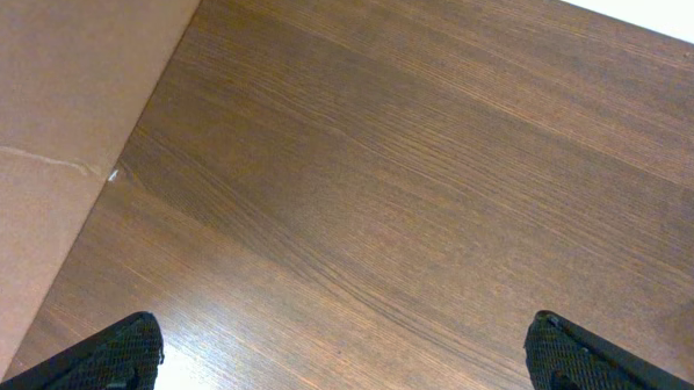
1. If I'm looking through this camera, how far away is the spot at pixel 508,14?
About 0.445 metres.
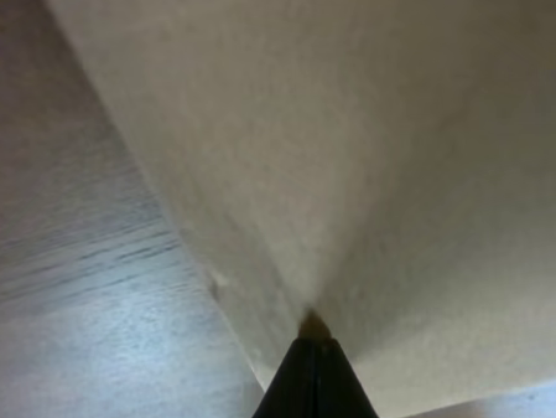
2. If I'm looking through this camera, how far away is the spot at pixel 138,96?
About 0.188 metres.
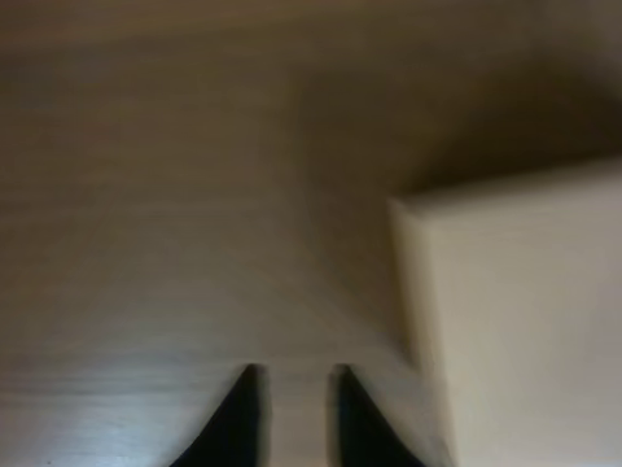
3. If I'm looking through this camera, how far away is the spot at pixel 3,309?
About 0.331 metres.
